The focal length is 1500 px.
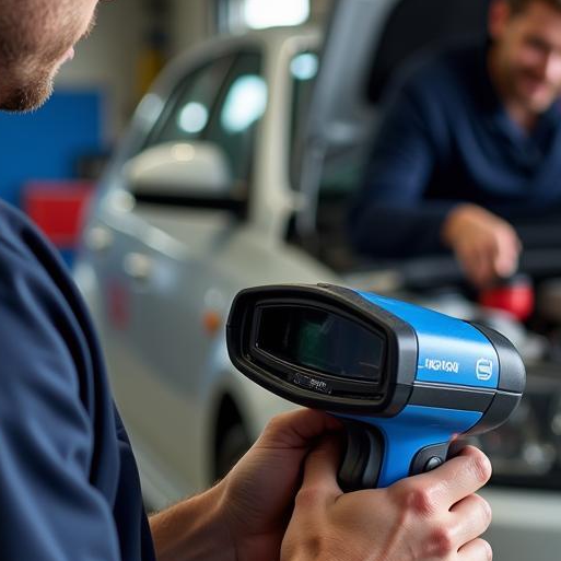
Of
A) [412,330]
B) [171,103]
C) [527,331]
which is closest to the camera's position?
[412,330]

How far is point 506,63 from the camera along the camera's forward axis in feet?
10.2

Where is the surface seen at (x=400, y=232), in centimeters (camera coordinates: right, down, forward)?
(23, -9, 288)

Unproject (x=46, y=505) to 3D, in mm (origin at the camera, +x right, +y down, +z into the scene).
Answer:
(-116, 112, 747)

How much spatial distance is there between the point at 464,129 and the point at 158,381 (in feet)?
3.47

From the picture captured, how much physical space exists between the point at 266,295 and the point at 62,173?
1661 cm

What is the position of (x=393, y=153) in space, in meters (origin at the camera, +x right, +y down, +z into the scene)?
(0.23, -0.26, 3.08)

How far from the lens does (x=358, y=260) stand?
290 centimetres

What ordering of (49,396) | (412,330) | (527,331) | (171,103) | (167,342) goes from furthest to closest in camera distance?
1. (171,103)
2. (167,342)
3. (527,331)
4. (412,330)
5. (49,396)

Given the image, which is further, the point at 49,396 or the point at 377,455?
the point at 377,455

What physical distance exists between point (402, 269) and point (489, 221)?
0.22 metres

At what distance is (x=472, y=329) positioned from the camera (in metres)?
1.09

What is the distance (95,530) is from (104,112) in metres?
17.6

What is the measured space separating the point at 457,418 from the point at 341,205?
7.60 ft

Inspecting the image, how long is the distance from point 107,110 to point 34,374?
17.8m

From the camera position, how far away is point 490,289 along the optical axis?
291 cm

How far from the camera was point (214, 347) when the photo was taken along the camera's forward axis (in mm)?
3234

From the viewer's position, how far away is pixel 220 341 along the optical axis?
127 inches

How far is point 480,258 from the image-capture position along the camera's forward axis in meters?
2.65

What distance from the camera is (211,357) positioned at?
323cm

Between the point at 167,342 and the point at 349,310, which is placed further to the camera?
the point at 167,342

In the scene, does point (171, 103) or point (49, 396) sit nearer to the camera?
point (49, 396)

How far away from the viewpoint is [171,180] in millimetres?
3265
